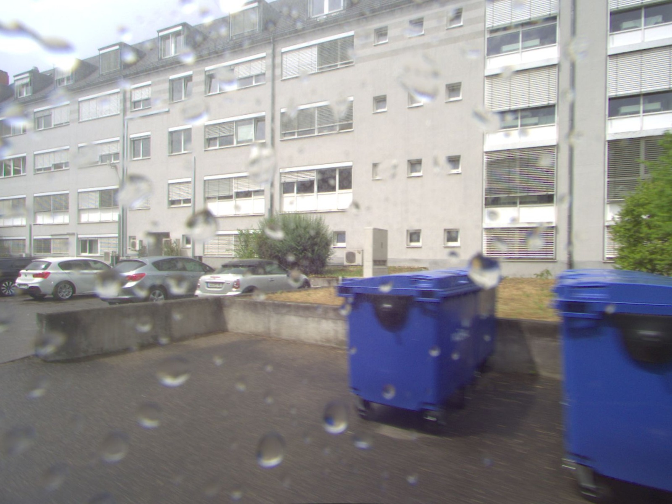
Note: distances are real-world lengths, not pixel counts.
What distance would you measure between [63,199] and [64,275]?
19560 millimetres

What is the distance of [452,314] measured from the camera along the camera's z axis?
3441 mm

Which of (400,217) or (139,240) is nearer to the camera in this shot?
(400,217)

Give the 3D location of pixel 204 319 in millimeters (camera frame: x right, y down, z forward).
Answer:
(-2465, 1214, 7713)

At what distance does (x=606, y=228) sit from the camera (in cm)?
1553

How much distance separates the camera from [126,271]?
11085mm

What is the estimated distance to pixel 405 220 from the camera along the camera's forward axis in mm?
18871

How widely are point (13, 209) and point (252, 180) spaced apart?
23.3m

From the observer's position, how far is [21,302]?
40.7ft

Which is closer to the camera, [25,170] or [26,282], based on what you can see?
[26,282]

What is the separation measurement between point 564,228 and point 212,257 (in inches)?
704

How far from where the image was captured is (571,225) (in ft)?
52.4

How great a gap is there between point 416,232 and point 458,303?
15.6 m

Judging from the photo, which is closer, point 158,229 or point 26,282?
point 26,282

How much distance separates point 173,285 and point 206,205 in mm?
13179

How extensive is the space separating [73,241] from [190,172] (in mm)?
11662

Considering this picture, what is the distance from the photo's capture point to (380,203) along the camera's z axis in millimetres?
19423

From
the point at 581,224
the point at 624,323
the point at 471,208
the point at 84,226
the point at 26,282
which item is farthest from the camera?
the point at 84,226

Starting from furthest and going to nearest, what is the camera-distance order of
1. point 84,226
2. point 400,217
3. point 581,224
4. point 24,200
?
point 24,200 > point 84,226 > point 400,217 > point 581,224

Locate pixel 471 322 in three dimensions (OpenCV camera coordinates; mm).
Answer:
(1248, 628, 3797)

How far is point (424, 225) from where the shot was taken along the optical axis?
60.7ft

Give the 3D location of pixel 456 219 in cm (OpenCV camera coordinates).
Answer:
(524, -137, 1789)

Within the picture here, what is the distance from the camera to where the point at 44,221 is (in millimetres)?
30887
